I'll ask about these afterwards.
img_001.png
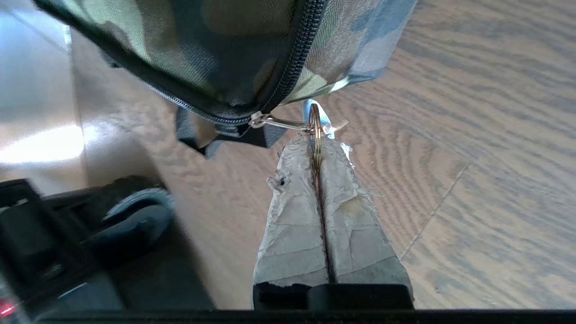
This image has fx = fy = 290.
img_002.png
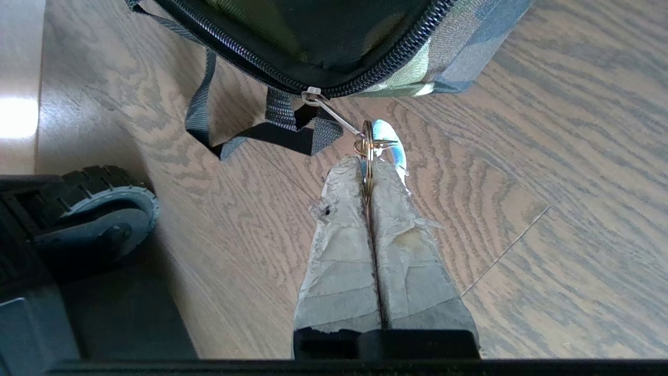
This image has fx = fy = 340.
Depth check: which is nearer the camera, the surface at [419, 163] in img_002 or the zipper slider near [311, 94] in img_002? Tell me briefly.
The closer one is the zipper slider near [311, 94] in img_002.
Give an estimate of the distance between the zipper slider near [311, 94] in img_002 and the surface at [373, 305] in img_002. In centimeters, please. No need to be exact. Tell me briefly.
Roughly 9 cm in a straight line.
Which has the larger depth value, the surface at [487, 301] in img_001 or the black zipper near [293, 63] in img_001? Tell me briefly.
My answer is the surface at [487, 301] in img_001.
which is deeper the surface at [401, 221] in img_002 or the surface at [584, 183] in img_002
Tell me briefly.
The surface at [584, 183] in img_002 is further.
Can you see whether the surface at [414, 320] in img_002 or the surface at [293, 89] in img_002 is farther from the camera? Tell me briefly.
the surface at [293, 89] in img_002
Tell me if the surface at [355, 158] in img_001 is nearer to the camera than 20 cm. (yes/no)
No
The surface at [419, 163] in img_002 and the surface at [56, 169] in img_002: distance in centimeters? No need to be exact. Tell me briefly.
72 cm
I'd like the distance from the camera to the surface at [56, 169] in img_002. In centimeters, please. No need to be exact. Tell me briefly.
I'd say 65 cm.
